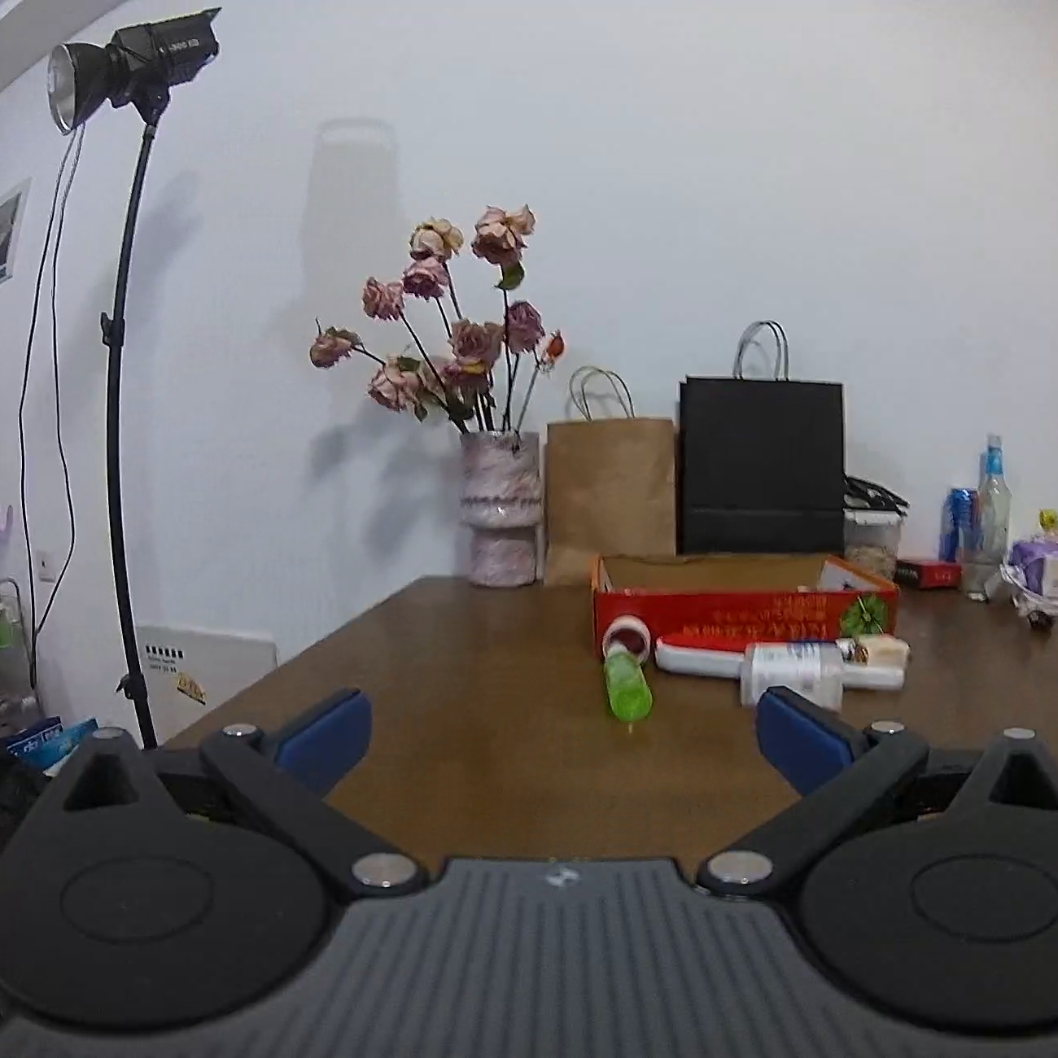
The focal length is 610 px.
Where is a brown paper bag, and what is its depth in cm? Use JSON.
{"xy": [610, 472], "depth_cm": 95.3}
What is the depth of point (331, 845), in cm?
6.3
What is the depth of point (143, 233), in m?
1.045
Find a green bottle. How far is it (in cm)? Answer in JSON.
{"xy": [624, 677], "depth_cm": 47.1}
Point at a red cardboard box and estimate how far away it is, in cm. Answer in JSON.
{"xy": [714, 596], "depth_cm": 58.8}
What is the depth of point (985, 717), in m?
0.407
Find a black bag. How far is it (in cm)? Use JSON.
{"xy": [760, 449], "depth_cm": 87.6}
